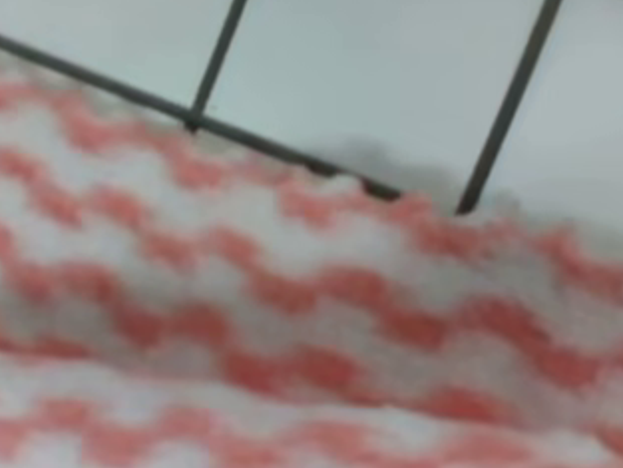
1. the depth at point (482, 443)? Use a full sentence.
The camera sees point (482, 443) at a depth of 6.5 inches.
2. Checking: how far is point (403, 239) from my camera right now? Use a full sentence.
By my estimate, point (403, 239) is 7.8 inches from the camera.
3. Can you tell if point (538, 387) is more than 3 inches away from the camera?
yep
